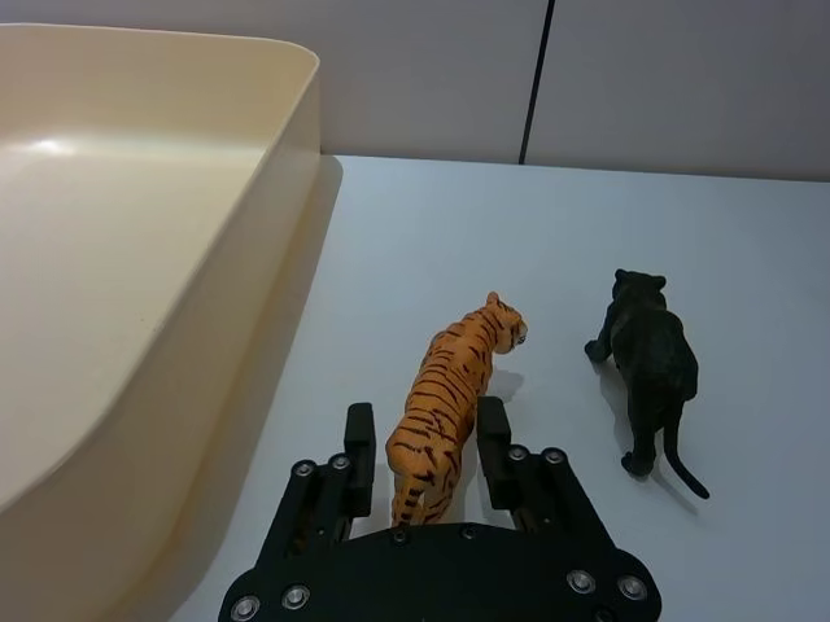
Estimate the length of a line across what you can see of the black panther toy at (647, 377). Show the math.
True size: about 9.3 cm
Edge pixels: (614, 275), (680, 479)
Size in pixels = sqrt((680 - 614)^2 + (479 - 275)^2) = 214 px
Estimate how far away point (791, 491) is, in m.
0.21
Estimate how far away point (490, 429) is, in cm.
15.7
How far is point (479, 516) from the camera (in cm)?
19.8
